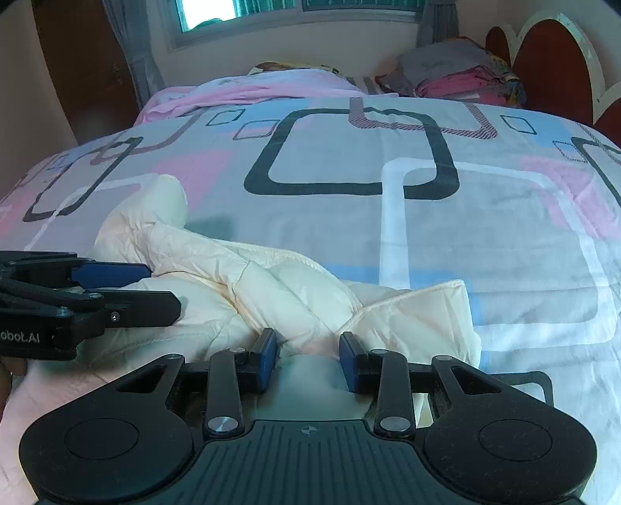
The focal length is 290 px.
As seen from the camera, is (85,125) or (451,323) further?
(85,125)

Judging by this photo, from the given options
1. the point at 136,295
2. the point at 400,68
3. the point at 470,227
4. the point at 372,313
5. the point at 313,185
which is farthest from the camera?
the point at 400,68

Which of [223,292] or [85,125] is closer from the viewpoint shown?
[223,292]

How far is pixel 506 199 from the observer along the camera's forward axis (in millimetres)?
296

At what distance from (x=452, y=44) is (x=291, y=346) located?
169.1 cm

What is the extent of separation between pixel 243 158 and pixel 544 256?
0.39m

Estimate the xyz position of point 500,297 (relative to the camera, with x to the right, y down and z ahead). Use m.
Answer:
(0.159, 0.035, 0.207)

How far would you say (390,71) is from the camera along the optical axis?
5.031 feet

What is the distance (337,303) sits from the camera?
157 millimetres

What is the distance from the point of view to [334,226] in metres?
0.28

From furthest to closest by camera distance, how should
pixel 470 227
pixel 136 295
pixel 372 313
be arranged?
pixel 470 227 → pixel 372 313 → pixel 136 295

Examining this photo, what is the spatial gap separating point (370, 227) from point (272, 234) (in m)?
0.09

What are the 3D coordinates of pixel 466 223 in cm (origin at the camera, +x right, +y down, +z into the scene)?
(15.7, -3.1, 26.7)

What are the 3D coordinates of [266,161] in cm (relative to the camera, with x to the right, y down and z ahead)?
(-5.9, -12.2, 37.7)

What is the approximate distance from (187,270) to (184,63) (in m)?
2.00

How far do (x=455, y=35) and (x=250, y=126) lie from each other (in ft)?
5.42

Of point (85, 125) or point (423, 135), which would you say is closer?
point (423, 135)

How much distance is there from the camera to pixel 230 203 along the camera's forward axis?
318 mm

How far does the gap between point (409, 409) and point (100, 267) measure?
196 mm

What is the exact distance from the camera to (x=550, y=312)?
18.9cm

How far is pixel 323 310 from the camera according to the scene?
6.08 inches

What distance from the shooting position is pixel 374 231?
0.877 ft

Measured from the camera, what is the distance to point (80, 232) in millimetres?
331
